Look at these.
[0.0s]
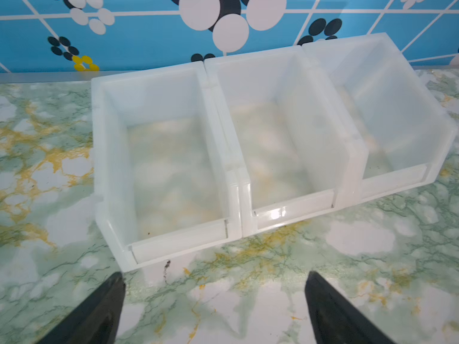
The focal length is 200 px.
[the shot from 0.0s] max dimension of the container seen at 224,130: 0.361 metres
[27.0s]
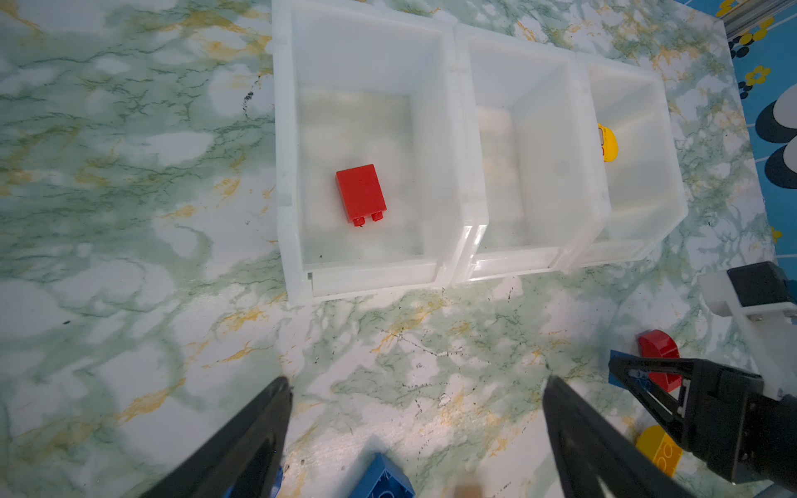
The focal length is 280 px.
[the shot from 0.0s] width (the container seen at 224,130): 0.182 metres
